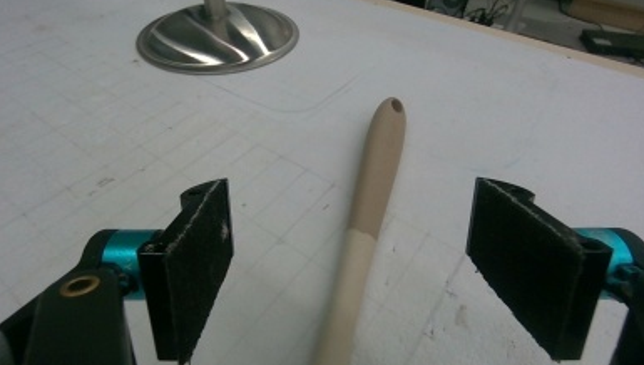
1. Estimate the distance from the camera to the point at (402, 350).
14.6 centimetres
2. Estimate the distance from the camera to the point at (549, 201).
20.6 centimetres
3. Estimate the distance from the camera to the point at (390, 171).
20.9 centimetres
